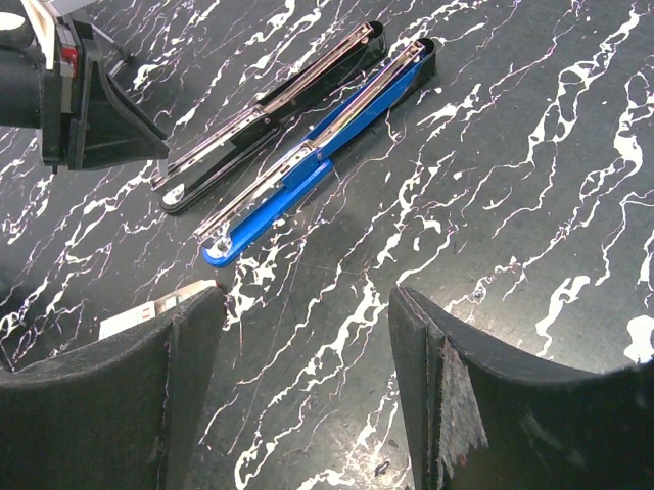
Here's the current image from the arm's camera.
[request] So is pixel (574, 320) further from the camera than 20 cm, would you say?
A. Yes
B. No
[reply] A. Yes
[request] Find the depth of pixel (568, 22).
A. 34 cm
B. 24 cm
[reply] A. 34 cm
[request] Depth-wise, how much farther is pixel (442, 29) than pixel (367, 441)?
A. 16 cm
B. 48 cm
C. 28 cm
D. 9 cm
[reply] D. 9 cm
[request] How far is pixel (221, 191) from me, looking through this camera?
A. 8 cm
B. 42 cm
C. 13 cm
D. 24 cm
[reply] B. 42 cm
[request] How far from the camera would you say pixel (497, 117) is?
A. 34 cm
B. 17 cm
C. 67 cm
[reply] A. 34 cm
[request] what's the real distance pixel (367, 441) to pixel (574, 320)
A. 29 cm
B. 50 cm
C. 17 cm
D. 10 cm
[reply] C. 17 cm
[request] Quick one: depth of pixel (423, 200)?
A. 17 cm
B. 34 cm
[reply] B. 34 cm
